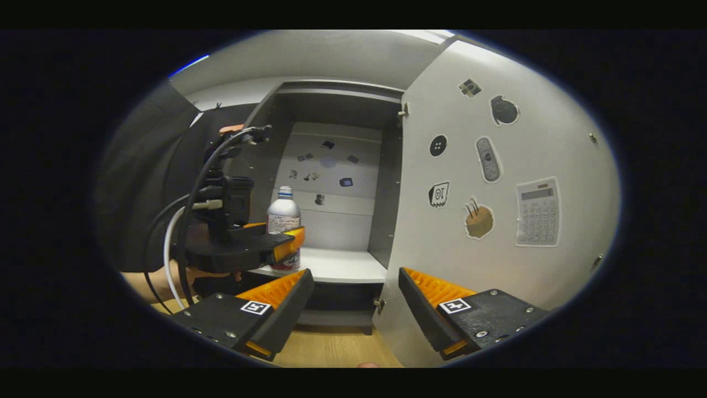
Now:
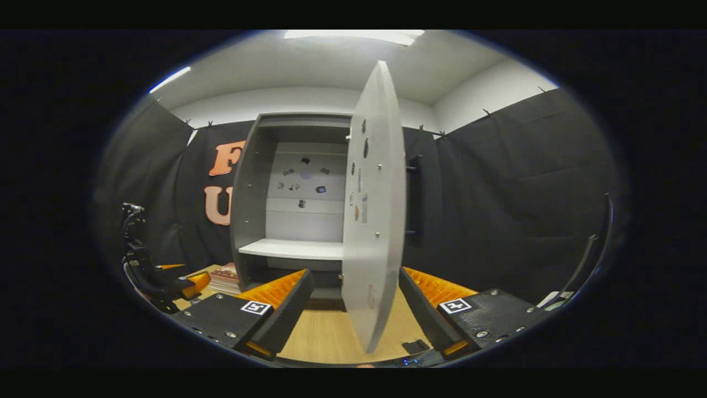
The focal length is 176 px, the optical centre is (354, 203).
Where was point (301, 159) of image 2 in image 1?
[323, 143]
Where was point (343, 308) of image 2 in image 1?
[369, 332]
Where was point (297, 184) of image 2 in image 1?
[316, 174]
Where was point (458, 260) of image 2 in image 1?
hidden
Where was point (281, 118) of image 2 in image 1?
[307, 85]
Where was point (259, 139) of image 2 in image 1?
[275, 110]
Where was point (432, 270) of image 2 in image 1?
hidden
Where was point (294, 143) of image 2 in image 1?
[315, 124]
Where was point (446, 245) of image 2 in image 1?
hidden
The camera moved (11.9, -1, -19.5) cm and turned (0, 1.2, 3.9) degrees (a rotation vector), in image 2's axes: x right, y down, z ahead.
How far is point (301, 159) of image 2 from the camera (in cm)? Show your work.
Same point in image 1: (323, 143)
Lens distortion: too large to triangulate
Depth by eye ~ 88.9 cm
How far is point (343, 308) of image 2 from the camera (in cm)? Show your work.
Same point in image 1: (369, 332)
Lens distortion: too large to triangulate
Depth by eye ~ 63.0 cm
